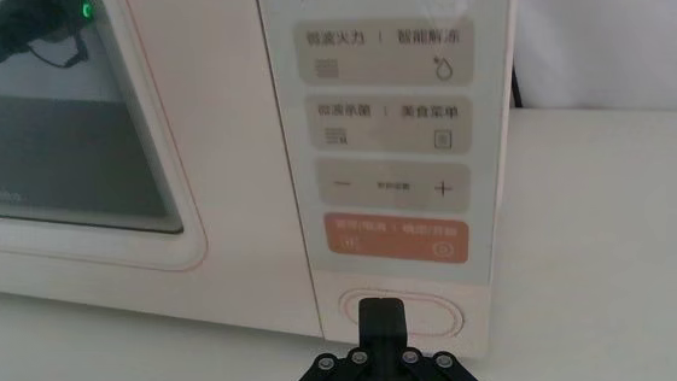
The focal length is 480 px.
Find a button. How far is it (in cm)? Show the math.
Location: (352, 183)
Edges: (319, 183), (469, 188)
Apparent span = √((469 - 319)² + (188 - 183)²) = 150 px
Real span ≈ 5.7 cm
Depth = focal length × real span / apparent span = 480 × 5.7 / 150 = 18.2 cm
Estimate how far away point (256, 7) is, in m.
0.155
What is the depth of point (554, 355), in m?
0.242
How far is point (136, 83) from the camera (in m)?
0.185
